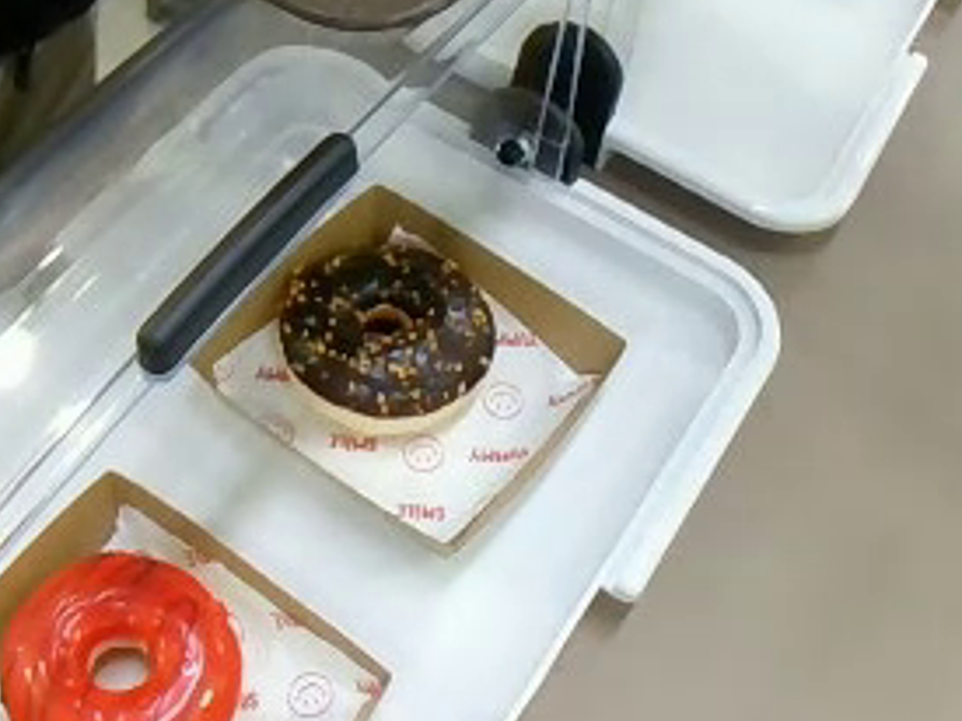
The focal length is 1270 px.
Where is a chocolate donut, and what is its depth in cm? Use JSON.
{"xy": [383, 327], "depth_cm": 52.8}
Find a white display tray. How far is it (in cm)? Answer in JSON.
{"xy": [771, 64], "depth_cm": 69.9}
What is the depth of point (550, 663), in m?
0.485
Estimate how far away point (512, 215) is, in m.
0.602
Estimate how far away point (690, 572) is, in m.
0.541
